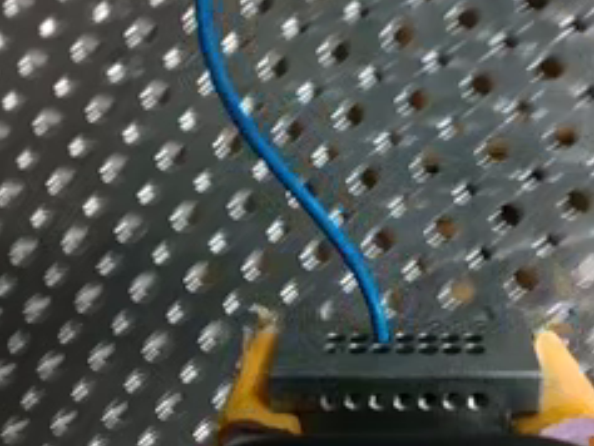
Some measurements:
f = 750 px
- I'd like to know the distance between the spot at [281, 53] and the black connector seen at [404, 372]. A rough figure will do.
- 149 mm
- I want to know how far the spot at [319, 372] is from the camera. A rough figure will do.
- 108 mm
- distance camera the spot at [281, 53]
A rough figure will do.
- 235 mm
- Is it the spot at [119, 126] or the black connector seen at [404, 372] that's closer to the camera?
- the black connector seen at [404, 372]
